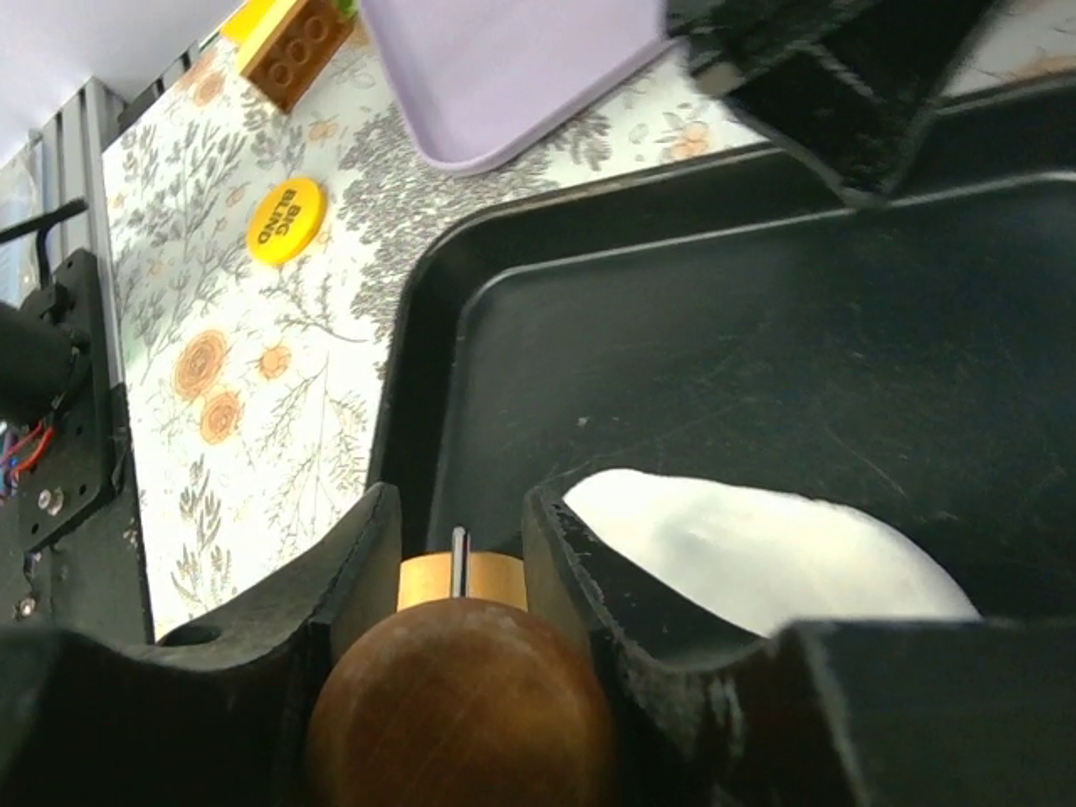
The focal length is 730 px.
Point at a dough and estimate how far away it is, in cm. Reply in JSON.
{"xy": [774, 559], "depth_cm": 19.8}
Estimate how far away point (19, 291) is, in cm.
51.6
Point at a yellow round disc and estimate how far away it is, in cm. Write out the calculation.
Location: (284, 226)
Edge pixels: (254, 256), (318, 185)
Size in pixels = √((318 - 254)² + (256 - 185)²) = 96 px
Physical size ≈ 5.0 cm
Depth = focal length · physical size / size in pixels = 730 · 5.0 / 96 = 38.0 cm
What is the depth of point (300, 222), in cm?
36.8
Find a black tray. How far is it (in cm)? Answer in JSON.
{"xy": [898, 360], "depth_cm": 20.6}
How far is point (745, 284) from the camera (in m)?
0.239
